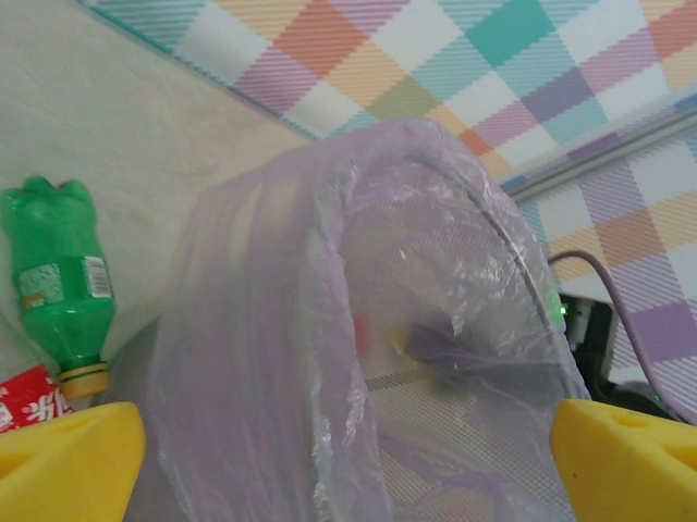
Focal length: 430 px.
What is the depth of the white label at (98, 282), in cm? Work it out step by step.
True size ≈ 3.1 cm
Edge pixels: (93, 257), (102, 297)
Size in pixels = √((102 − 93)² + (297 − 257)²) = 41 px
Depth = focal length × true size / size in pixels = 430 × 3.1 / 41 = 32.5 cm
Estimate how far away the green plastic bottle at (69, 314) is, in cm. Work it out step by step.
True size ≈ 17.0 cm
Edge pixels: (40, 177), (86, 395)
Size in pixels = √((86 − 40)² + (395 − 177)²) = 223 px
Depth = focal length × true size / size in pixels = 430 × 17.0 / 223 = 32.8 cm
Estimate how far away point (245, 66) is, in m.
0.566
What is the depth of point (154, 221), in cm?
42.3
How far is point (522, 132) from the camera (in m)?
0.745
